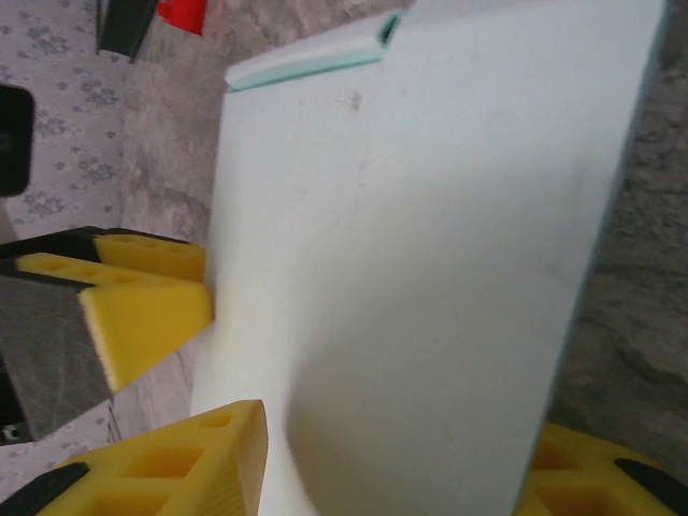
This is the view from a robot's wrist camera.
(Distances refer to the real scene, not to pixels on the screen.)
Operator: Could you work out the distance between the spot at pixel x=393, y=431 and the spot at pixel x=52, y=301?
Robot: 113 millimeters.
Operator: Could you work out the distance between the spot at pixel x=671, y=342 and the spot at pixel x=313, y=115?
Robot: 84 millimeters.
Operator: Could you work out the distance between the spot at pixel x=325, y=149 and the spot at pixel x=67, y=325?
Robot: 99 millimeters.
